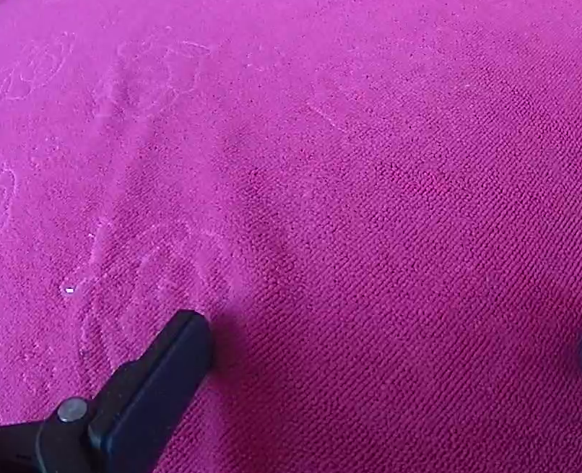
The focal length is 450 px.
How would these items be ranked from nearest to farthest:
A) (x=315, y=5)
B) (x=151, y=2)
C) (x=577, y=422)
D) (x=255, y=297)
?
(x=577, y=422) < (x=255, y=297) < (x=315, y=5) < (x=151, y=2)

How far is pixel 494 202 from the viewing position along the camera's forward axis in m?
0.127

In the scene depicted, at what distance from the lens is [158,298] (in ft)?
0.438

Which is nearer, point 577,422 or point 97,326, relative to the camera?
point 577,422

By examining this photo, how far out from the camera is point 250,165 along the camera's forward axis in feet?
0.501

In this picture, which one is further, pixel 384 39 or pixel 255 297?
pixel 384 39

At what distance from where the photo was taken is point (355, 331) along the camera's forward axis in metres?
0.117

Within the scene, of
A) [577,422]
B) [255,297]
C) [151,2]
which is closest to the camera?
[577,422]

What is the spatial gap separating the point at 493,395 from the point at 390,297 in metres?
0.039

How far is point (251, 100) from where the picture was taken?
16.9cm

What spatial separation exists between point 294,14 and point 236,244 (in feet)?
0.409

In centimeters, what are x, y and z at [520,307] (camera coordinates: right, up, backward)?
(6.2, -2.1, -11.0)

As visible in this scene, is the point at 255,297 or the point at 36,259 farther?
the point at 36,259

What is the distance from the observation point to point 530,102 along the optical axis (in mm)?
143

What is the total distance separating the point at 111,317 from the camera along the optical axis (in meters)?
0.133

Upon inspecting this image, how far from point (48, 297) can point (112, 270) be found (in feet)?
0.094

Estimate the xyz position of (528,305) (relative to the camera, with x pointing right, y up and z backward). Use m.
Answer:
(0.064, -0.021, -0.109)

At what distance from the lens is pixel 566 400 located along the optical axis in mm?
94

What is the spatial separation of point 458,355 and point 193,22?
0.198 meters

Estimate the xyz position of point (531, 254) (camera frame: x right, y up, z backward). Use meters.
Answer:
(0.069, -0.007, -0.116)

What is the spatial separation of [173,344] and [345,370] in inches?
1.74

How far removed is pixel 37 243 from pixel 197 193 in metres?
0.071

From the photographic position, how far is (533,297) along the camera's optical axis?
0.110 meters
